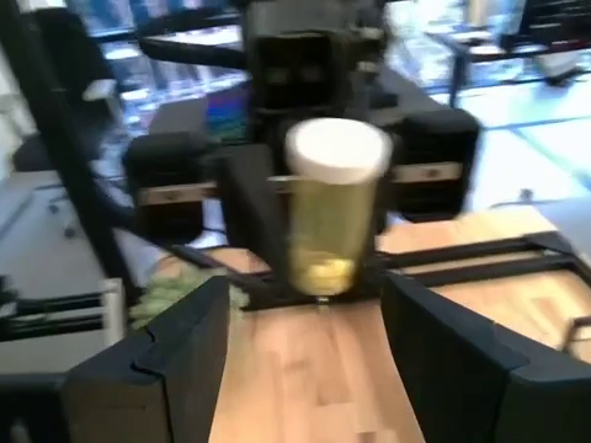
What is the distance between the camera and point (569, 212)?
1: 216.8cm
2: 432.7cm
1
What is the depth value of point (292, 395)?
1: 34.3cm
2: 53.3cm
2
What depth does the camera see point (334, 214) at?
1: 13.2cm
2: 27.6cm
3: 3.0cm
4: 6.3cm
1
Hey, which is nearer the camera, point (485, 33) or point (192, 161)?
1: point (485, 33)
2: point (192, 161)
2
